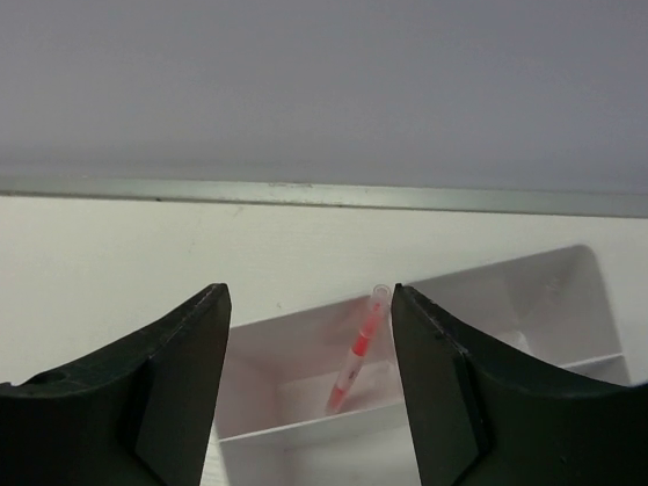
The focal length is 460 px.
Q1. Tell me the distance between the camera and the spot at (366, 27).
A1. 25.5 cm.

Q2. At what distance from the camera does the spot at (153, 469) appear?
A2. 8.2 cm.

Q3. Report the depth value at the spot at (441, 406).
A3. 9.4 cm.

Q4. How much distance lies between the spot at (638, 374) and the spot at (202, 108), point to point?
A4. 35.6 cm.

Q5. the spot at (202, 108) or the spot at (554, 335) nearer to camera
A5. The spot at (554, 335).

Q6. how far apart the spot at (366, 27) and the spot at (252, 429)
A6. 23.6 cm.

